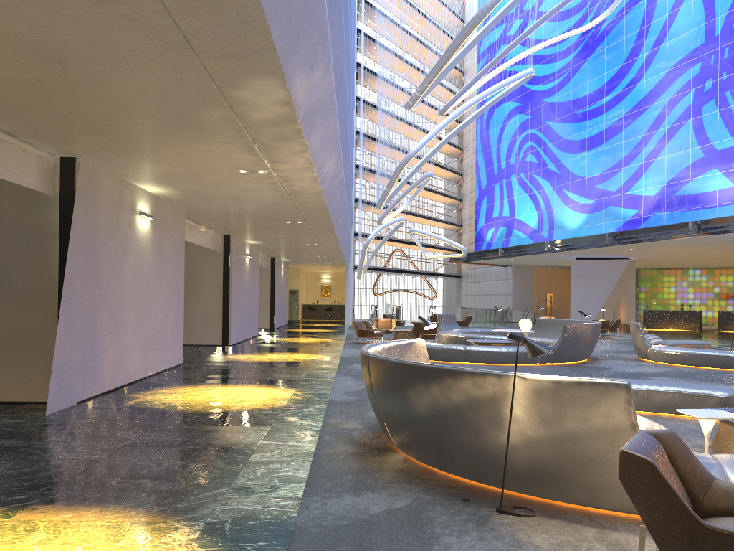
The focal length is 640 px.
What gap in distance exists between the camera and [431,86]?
79.1ft

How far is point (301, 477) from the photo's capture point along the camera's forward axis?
5.40m

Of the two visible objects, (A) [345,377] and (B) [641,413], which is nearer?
(B) [641,413]

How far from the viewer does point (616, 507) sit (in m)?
4.44

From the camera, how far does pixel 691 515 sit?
9.76 ft

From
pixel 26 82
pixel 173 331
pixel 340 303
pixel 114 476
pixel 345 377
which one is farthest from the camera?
pixel 340 303

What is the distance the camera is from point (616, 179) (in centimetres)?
3160

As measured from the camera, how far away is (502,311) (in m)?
52.3

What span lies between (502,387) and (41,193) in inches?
286

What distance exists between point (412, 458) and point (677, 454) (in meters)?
2.63

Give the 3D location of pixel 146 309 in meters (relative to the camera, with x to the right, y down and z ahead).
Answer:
(-4.07, 0.23, 11.73)

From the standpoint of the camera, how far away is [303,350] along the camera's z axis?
1834cm

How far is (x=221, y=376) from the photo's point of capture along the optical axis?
12.1 m

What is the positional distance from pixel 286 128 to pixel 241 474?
3902 mm

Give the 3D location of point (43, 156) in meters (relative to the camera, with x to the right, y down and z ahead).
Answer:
(-4.30, -1.86, 8.43)

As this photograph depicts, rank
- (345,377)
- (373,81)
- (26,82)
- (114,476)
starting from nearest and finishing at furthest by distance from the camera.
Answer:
(114,476), (26,82), (345,377), (373,81)

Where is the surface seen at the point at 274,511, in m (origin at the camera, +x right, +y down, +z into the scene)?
(-0.66, 1.53, 4.54)

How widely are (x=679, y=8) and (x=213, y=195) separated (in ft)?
82.8

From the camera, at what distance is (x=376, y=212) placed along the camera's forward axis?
53.9 meters

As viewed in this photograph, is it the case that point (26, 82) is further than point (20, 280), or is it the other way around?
point (20, 280)

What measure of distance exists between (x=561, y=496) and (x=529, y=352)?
110 centimetres

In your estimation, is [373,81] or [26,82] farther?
[373,81]

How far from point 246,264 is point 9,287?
1339cm
